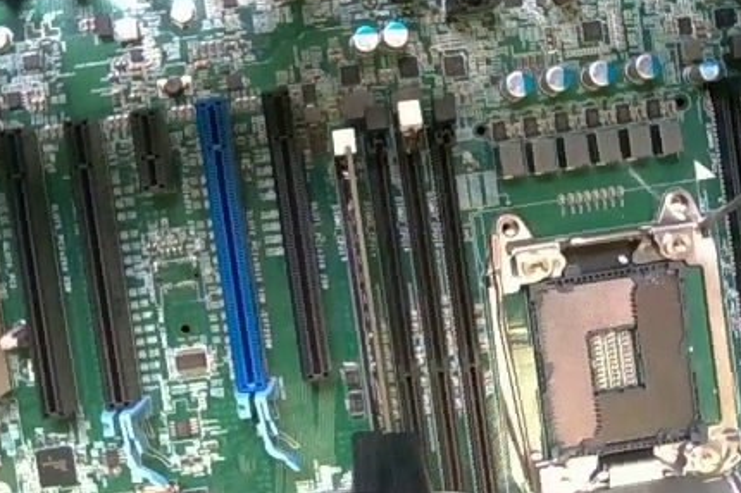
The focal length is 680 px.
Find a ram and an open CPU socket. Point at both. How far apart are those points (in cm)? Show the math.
Ram: at (357, 297), depth ≈ 21.6 cm
Open CPU socket: at (612, 357), depth ≈ 22.0 cm
Offset in the image plane ≈ 8.6 cm
Depth offset = 22.0 − 21.6 = 0.4 cm
Straight-line distance = √(offset in the image plane² + depth offset²) = √(8.6² + 0.4²) = 8.6 cm
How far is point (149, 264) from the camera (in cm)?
21.7
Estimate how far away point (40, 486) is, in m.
0.216
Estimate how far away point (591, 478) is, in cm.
21.7
